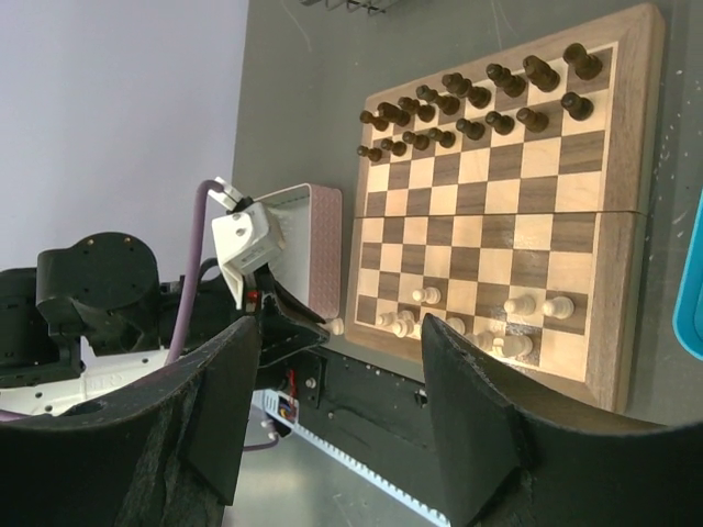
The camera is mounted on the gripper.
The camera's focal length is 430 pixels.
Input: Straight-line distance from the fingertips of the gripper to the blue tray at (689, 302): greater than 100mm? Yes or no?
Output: yes
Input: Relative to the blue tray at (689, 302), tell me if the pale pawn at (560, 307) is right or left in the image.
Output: left
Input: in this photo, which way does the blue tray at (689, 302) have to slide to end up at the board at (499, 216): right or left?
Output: left
